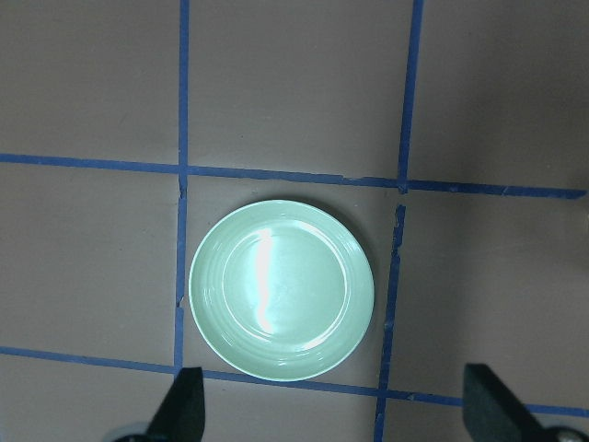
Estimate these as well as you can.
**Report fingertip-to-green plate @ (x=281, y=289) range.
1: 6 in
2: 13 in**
2

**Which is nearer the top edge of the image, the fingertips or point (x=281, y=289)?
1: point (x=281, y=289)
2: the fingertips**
1

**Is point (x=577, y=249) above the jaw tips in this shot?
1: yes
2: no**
1

